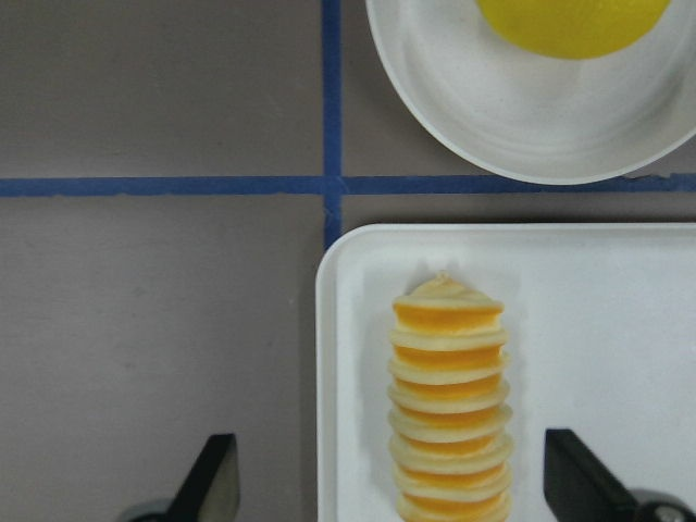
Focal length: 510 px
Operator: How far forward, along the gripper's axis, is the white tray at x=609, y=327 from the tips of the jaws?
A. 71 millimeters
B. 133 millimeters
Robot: B
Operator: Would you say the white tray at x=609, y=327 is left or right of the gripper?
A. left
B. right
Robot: B
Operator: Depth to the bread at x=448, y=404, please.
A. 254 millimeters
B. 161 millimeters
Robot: A
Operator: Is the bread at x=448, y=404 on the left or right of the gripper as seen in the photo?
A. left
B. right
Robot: B
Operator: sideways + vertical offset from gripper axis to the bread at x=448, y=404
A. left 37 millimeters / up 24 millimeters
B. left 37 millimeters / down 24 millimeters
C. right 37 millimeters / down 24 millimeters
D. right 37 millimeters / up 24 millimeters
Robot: C
